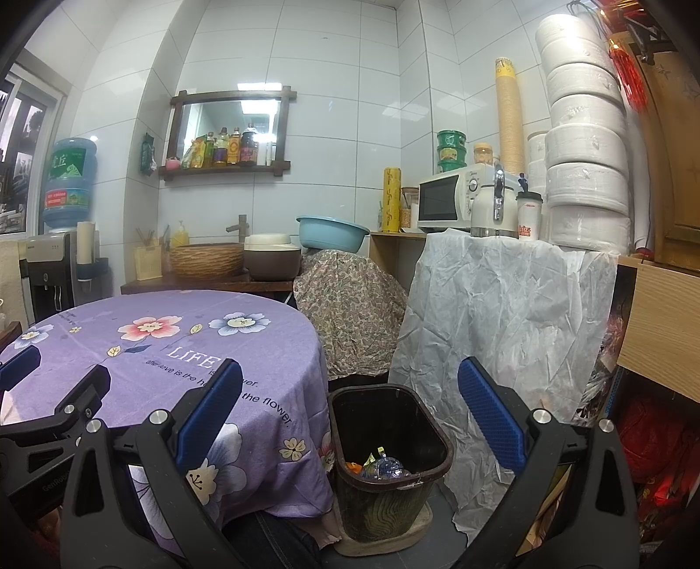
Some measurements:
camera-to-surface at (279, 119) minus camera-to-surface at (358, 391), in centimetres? 69.0 cm
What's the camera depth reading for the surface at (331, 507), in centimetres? 34.2 cm
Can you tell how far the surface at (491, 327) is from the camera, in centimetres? 61.2 cm
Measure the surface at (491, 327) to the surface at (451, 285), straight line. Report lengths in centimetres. 22.4 cm
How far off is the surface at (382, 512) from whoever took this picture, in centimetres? 35.5 cm
